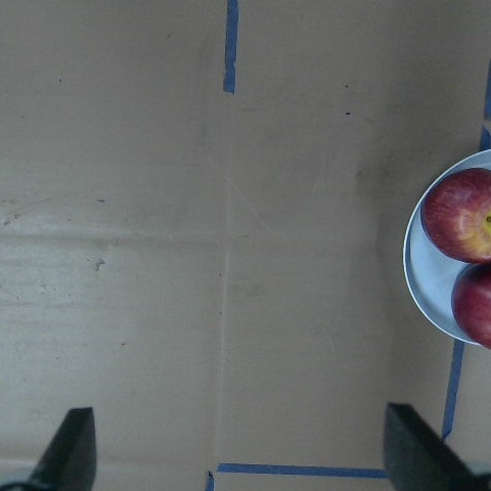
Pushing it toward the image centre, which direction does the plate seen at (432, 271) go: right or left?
left
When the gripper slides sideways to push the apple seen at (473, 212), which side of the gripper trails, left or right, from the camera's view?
left
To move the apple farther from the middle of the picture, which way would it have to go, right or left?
right
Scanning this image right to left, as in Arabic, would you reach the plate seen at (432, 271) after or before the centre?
before
